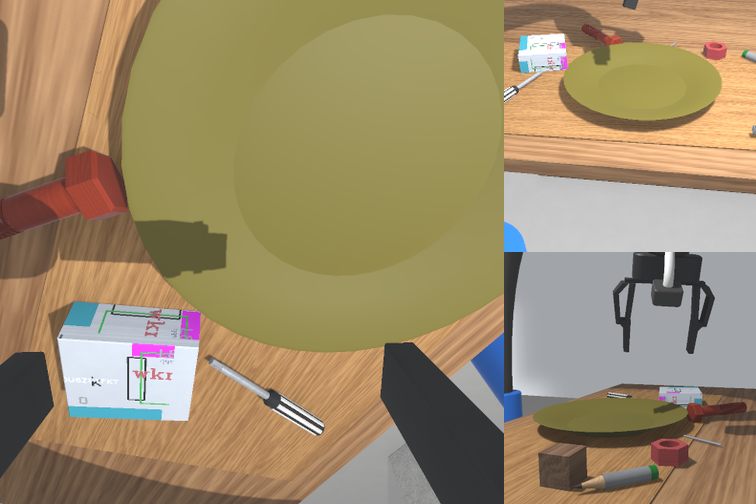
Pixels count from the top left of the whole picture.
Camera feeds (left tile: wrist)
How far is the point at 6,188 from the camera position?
7.99 inches

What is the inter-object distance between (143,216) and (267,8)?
11.2cm

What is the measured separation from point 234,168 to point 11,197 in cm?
11.5

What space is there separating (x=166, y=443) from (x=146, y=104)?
0.318 meters

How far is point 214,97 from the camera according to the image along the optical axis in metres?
0.174

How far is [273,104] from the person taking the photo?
0.183 meters

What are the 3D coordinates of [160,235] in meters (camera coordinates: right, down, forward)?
(-0.050, -0.009, 0.202)

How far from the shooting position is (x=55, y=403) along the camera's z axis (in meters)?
0.309

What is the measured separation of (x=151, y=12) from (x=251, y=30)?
0.045 metres

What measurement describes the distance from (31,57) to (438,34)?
0.188 metres

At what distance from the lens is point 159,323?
0.804 feet

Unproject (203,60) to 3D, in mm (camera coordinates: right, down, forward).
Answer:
(-21, -84, 161)

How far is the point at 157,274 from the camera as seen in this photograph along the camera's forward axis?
0.242 m

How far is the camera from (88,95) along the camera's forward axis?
7.01 inches

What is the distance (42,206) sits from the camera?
18.2 centimetres

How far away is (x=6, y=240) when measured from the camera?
22.1 centimetres

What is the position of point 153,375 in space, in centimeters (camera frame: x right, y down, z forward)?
(-6.6, 8.2, 24.5)
